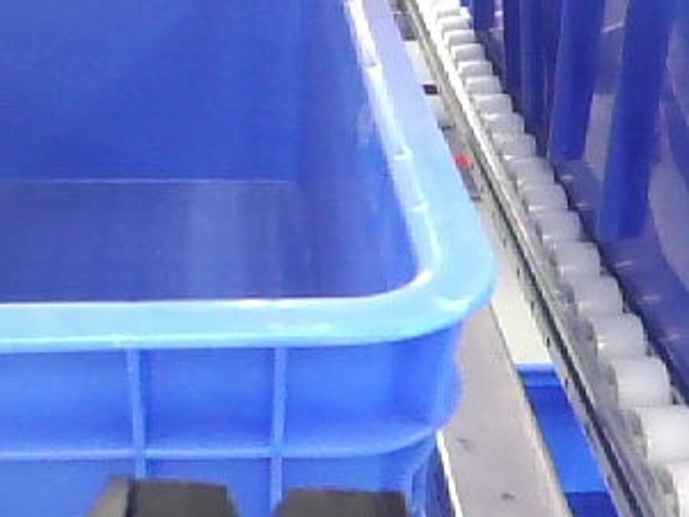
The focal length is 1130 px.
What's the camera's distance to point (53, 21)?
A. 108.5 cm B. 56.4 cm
B
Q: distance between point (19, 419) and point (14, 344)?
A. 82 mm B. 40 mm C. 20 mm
C
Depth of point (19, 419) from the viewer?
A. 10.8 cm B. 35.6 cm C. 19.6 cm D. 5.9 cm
C
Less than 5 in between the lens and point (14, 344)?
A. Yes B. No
B
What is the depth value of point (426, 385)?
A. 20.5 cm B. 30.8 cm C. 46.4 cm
A
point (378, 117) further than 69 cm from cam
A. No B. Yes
A
